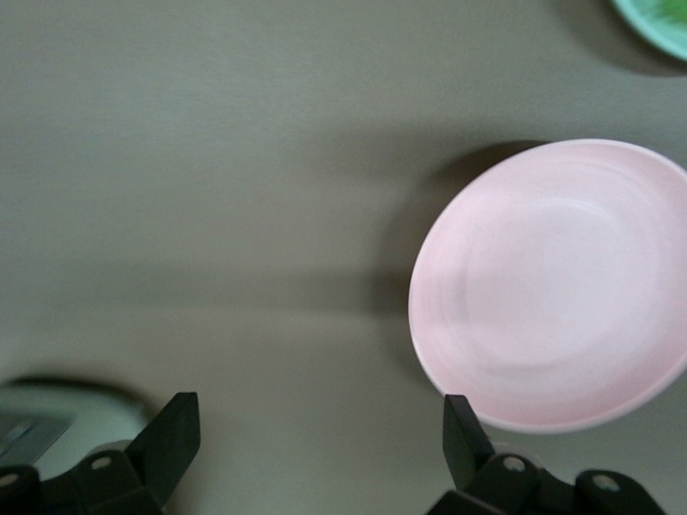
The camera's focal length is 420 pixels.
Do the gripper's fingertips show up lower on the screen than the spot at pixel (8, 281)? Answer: Yes.
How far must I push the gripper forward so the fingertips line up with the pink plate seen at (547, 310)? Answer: I'd say 11.7 cm.
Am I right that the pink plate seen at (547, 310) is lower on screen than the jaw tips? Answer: No.
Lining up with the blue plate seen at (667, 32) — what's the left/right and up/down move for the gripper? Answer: Move 17.9 cm right and 17.8 cm up.
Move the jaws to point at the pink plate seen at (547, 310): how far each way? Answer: I'd say 14.6 cm right and 1.9 cm up.
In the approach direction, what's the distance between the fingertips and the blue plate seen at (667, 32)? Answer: About 7.1 cm along the axis.
